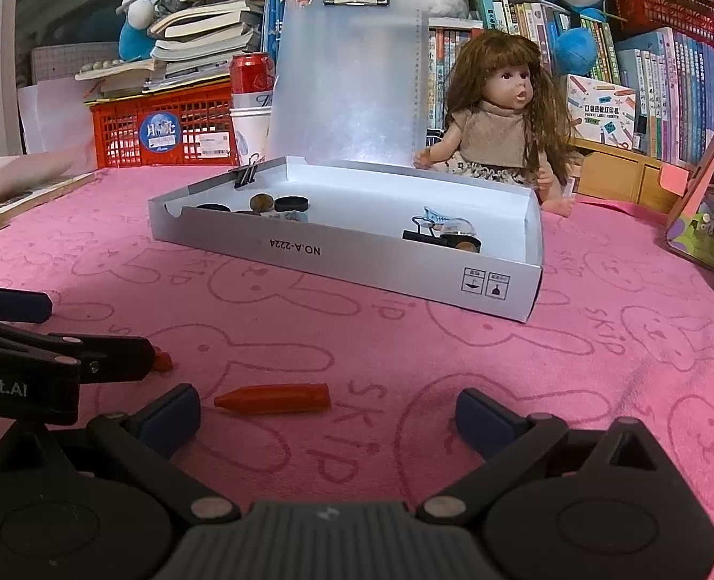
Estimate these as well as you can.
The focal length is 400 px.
Operator: Say the depth of the spot at column 510, row 38. I need it in centimeters. Round it.
Robot: approximately 40 cm
Operator: How much distance separates the camera from the spot at column 352, row 235? I need it in centimeters. Round it.
Robot: approximately 24 cm
Operator: How far from the camera would you say the spot at column 175, row 179 is? I need it in centimeters. Round it.
Robot: approximately 53 cm
Operator: Can you tell if the spot at column 644, row 161 is closer to the camera than the spot at column 483, row 227? Write 1 for yes and 0 for no.
Robot: 0
Operator: which is nearer, the spot at column 278, row 164 or the spot at column 352, row 363
Robot: the spot at column 352, row 363
Operator: How far is it from the spot at column 510, row 38 over to the spot at column 352, row 235? I need it in centimeters. Round it.
Robot: approximately 38 cm
